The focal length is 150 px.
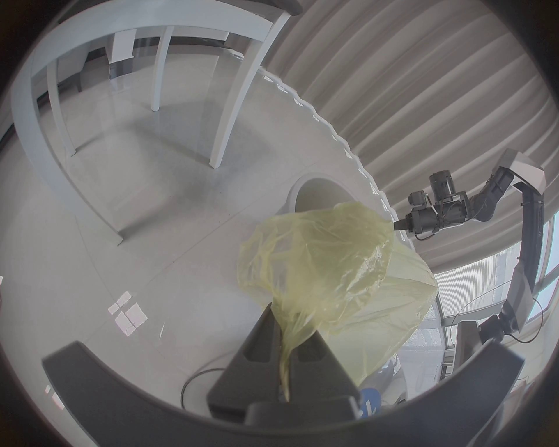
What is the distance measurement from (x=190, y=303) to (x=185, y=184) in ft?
1.011

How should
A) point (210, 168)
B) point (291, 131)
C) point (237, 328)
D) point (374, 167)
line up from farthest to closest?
point (374, 167), point (291, 131), point (210, 168), point (237, 328)

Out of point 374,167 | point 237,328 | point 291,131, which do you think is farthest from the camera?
point 374,167

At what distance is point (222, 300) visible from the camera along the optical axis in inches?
12.43

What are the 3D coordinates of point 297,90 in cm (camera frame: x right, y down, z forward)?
(15.4, -118.8, 105.8)

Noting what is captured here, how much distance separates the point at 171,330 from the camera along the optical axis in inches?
9.06

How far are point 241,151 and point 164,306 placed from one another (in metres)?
0.535

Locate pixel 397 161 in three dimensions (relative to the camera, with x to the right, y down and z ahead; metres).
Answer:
(0.901, -0.480, 0.928)

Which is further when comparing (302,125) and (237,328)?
(302,125)

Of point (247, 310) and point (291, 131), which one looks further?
point (291, 131)

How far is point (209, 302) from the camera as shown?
0.299 meters

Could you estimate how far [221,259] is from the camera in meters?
0.355

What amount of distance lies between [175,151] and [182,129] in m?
0.121

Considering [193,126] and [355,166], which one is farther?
[355,166]

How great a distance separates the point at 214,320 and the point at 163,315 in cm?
11.3

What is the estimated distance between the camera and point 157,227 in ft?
0.977

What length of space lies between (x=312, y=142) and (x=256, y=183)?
1.873 feet

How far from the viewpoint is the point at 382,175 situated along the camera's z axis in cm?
105.5

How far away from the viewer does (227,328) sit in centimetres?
29.3

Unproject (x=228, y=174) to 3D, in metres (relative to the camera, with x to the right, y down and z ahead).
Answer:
(-0.167, -0.159, 0.458)

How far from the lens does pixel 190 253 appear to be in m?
0.321

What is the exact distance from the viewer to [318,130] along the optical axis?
0.991m

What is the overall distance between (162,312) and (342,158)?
4.036 feet
